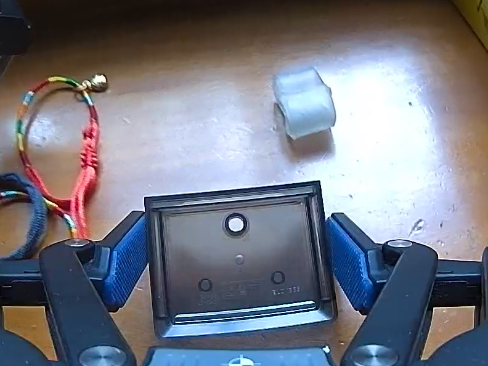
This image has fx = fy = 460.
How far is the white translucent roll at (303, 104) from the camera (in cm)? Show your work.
Physical size ≈ 3.2 cm
Opposite edges: (295, 70), (311, 134)
Apparent size = √((311 − 295)² + (134 − 70)²) = 66 px
Distance from the camera = focal length × physical size ÷ apparent size = 460 × 3.2 ÷ 66 = 22.3 cm
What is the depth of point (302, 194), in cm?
13.4
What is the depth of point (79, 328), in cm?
6.3
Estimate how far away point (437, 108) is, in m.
0.22
